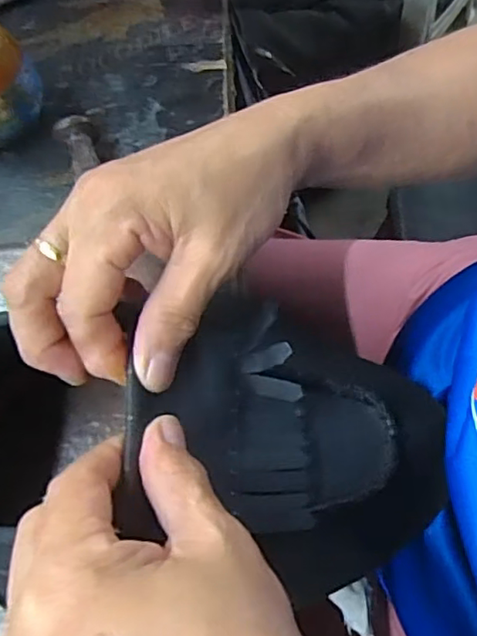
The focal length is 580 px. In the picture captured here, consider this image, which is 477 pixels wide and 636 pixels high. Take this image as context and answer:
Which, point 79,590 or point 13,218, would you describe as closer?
point 79,590

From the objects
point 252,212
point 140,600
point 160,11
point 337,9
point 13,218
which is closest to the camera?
point 140,600

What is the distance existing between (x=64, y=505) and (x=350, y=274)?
33.3 centimetres

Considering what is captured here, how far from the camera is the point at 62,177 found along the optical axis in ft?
1.31

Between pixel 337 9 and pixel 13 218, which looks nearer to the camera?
pixel 13 218

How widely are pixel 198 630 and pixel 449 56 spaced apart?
0.28 meters

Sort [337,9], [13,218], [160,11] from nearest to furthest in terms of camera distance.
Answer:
[13,218] < [160,11] < [337,9]

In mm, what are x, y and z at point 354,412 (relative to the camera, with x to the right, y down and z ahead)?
(58, 45, 286)

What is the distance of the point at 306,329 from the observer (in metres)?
0.46

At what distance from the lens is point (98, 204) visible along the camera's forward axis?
22.3cm

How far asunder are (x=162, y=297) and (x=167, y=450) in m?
0.06

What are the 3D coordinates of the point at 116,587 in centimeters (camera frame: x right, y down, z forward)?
(-3.1, 7.1, 17.1)

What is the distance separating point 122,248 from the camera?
0.23 meters

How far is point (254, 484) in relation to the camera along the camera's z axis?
0.833 ft

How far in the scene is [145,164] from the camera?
228 mm

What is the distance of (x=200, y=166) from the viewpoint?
8.87 inches

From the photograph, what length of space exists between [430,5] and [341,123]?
1.09 meters

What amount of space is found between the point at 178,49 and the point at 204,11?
4.2 centimetres

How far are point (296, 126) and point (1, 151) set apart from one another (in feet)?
0.80

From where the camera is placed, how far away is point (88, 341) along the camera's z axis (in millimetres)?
236

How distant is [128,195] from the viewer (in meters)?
0.22

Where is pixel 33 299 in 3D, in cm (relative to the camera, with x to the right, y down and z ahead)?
(-7.5, -0.9, 23.5)

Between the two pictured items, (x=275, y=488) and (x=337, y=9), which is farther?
(x=337, y=9)
